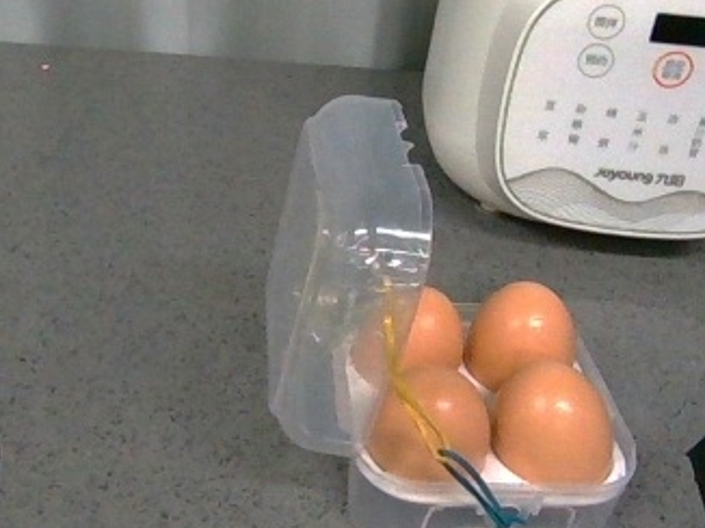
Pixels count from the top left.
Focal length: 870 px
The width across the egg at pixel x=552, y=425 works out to 3.8 centimeters.
